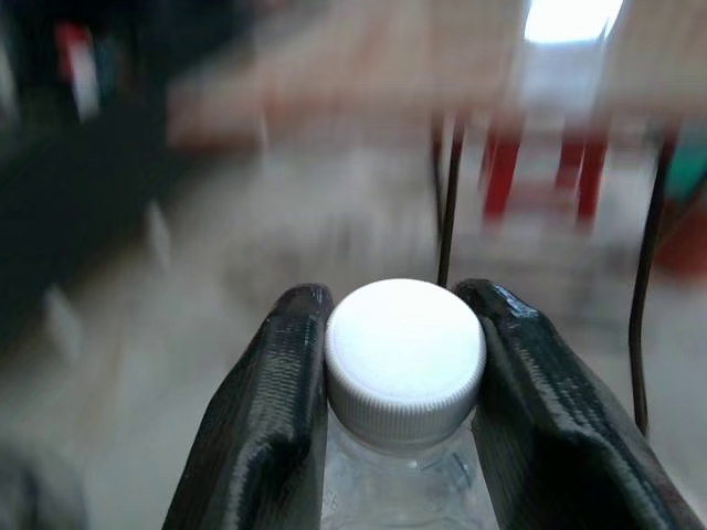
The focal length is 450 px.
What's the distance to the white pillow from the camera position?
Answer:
I can't find the white pillow in this picture.
Where in the image do you see the white screw cap, and how far from the camera (in millimeters)?
Answer:
(404, 353), 76 mm
Compute the depth of the point at (370, 332) in camera coordinates.
Answer:
Roughly 80 mm from the viewpoint.
